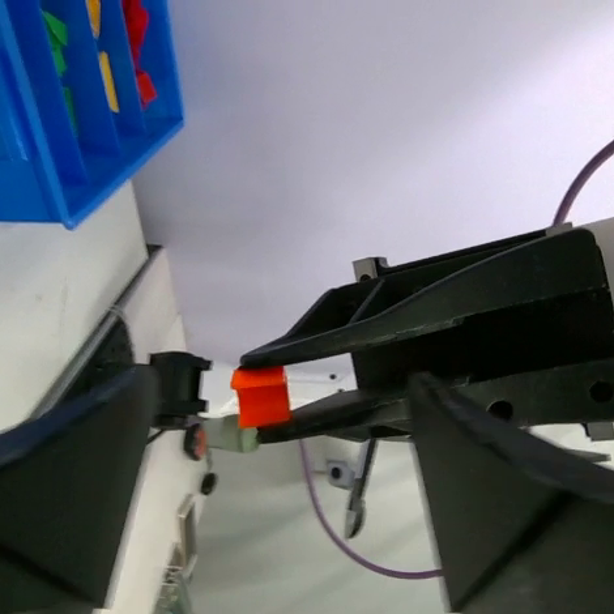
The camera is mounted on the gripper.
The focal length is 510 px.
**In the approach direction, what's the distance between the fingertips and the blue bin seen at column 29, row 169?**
10.1 inches more.

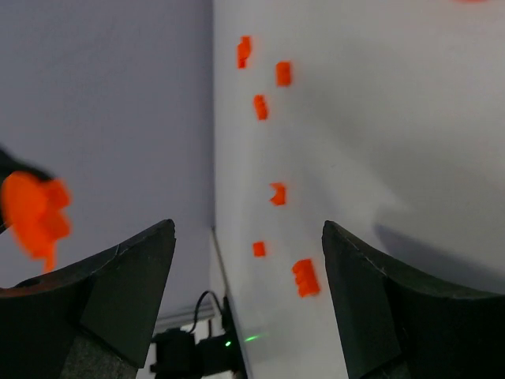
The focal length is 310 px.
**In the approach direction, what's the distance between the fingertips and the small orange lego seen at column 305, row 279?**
0.3 inches more.

